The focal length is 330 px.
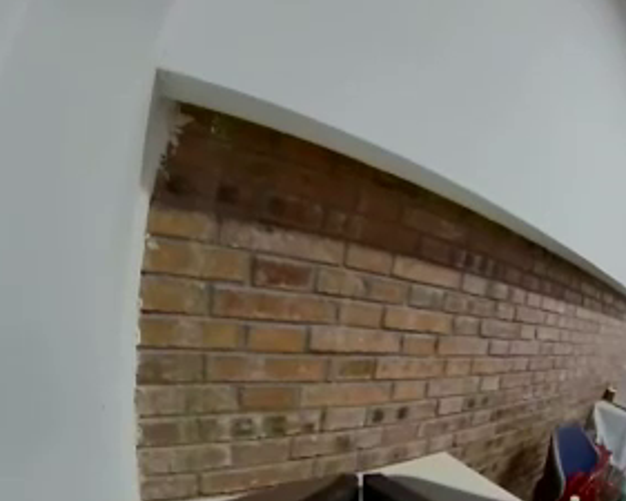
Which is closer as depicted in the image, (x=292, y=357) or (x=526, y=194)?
(x=292, y=357)

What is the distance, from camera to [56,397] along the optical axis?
29.1 centimetres

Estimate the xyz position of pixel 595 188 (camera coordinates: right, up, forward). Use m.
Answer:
(0.918, 0.248, 0.898)

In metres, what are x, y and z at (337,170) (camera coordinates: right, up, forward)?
(0.045, 0.154, 0.644)

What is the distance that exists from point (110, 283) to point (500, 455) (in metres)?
1.316

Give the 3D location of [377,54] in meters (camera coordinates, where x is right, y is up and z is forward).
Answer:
(0.091, 0.304, 0.488)

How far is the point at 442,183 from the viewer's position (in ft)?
1.981

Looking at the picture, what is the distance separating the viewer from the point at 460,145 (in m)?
0.574

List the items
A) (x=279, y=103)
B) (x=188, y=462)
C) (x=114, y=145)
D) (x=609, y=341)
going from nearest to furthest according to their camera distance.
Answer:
(x=114, y=145) → (x=279, y=103) → (x=188, y=462) → (x=609, y=341)

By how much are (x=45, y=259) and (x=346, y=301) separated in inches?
19.78

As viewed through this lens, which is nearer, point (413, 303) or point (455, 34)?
point (455, 34)

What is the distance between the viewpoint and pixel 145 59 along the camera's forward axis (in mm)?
323

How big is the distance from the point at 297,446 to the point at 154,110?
639 millimetres

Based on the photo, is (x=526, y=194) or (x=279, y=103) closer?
(x=279, y=103)

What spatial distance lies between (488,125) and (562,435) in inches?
44.63

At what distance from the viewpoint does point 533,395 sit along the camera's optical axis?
1.046 meters

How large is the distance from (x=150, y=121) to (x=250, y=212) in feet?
0.687

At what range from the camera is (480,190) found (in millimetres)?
606

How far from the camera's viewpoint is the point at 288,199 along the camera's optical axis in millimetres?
602

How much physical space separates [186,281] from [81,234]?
23.2cm

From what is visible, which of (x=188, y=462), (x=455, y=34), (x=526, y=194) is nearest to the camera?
(x=188, y=462)

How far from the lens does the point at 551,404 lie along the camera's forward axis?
1.141 metres

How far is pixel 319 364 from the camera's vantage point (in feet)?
2.065
